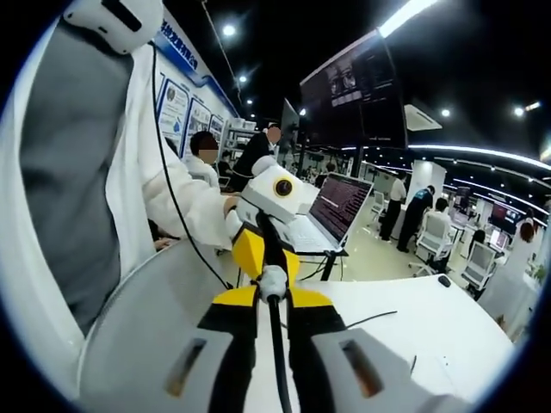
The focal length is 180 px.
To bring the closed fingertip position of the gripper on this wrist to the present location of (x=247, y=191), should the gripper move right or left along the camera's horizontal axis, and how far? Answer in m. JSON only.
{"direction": "left", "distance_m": 0.041}

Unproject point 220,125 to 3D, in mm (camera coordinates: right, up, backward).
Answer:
(-1187, 1803, -3565)

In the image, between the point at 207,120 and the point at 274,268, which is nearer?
the point at 274,268

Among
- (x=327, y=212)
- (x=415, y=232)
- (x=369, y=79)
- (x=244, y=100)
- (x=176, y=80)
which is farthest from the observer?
(x=244, y=100)

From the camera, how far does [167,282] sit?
0.785 ft

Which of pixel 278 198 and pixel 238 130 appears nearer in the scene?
pixel 278 198

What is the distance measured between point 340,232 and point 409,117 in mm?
3128

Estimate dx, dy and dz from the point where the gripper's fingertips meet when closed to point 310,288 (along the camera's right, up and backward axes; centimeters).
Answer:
(11.8, -21.9, -45.0)

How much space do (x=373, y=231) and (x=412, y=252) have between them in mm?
1159

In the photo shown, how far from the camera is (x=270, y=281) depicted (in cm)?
12.0

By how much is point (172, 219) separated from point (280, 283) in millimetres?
266

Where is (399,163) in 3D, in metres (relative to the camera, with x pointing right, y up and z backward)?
(4.027, 1.436, -4.730)

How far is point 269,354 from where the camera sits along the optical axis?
0.31 metres

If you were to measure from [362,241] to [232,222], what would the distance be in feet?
11.13

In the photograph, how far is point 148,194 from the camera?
0.915ft

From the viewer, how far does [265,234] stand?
0.715 ft

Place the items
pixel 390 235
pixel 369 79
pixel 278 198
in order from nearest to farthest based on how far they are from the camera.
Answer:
1. pixel 278 198
2. pixel 369 79
3. pixel 390 235

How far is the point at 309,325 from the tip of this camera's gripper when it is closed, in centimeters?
6.0

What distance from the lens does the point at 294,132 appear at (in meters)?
1.46

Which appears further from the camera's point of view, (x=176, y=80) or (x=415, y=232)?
(x=415, y=232)

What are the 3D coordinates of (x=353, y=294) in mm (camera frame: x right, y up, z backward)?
(284, -316, -560)

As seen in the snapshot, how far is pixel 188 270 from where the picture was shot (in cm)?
30.0

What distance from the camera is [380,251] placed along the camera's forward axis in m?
2.73

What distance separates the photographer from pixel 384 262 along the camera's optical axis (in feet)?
7.65

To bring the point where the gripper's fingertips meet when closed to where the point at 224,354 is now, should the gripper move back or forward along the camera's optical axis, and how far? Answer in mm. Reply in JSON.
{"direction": "back", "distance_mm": 81}

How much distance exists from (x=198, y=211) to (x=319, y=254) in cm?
40.7

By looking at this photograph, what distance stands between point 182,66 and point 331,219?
242.9cm
